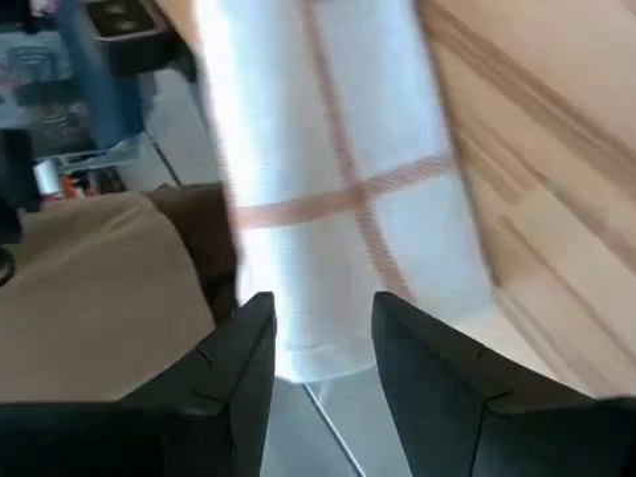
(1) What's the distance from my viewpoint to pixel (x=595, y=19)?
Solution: ~5 inches
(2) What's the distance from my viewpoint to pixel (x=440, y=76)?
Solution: ~6 inches
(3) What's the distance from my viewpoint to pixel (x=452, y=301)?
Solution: ~6 inches
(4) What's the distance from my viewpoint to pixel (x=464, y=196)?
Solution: ~6 inches
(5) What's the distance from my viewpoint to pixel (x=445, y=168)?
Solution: ~6 inches
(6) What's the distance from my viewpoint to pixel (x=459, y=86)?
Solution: ~6 inches
